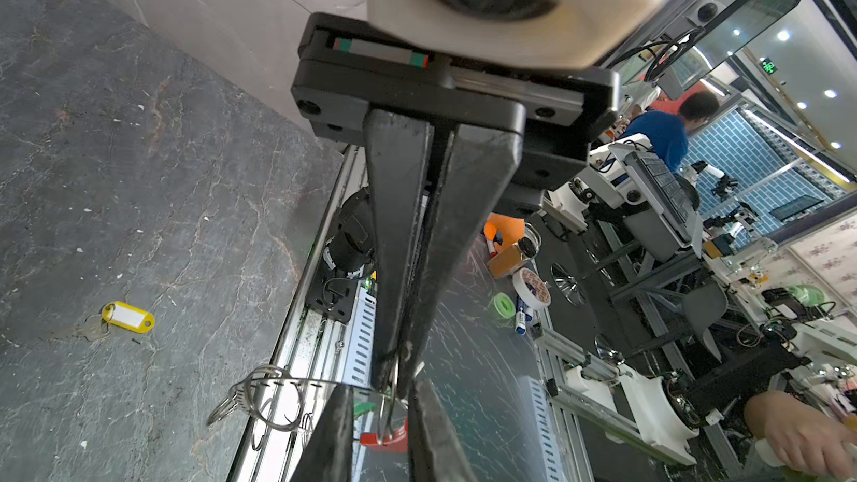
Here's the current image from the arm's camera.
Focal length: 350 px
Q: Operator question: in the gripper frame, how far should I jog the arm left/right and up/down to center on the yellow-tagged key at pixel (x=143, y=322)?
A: 24.9 centimetres to the left; 18.3 centimetres down
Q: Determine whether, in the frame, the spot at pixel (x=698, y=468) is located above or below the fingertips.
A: below
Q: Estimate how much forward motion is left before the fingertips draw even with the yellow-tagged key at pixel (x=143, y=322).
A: 21.8 centimetres
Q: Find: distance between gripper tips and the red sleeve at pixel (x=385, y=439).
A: 2.3 centimetres
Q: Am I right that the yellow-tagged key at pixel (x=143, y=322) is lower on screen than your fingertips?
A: no
